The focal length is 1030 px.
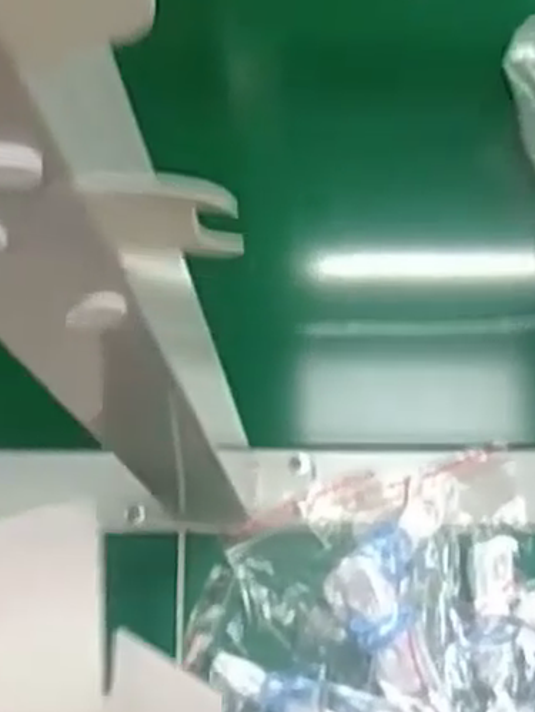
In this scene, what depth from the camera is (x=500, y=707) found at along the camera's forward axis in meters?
0.47

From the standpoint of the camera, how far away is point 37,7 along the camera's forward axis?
0.434ft

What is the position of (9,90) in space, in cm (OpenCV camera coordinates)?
(-3.5, -3.5, 15.1)

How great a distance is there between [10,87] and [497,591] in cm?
40.3

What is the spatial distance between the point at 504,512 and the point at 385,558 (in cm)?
7.3

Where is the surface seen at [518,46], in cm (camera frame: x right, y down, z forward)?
(12.4, -14.7, 54.1)

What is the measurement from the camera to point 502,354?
114.1 cm

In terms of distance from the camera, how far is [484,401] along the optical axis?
1161 millimetres

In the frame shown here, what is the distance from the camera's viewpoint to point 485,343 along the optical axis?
3.762 ft

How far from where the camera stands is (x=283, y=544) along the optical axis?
0.51 m

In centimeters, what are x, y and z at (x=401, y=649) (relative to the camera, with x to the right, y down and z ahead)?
(6.5, 14.1, 47.7)

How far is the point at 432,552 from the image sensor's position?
0.51m

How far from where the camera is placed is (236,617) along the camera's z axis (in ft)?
1.67

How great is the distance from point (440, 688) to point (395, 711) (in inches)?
0.94

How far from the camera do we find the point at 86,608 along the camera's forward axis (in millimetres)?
384

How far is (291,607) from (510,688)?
0.11 metres

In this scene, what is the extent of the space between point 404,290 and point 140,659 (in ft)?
2.75

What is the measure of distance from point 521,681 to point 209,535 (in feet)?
0.56
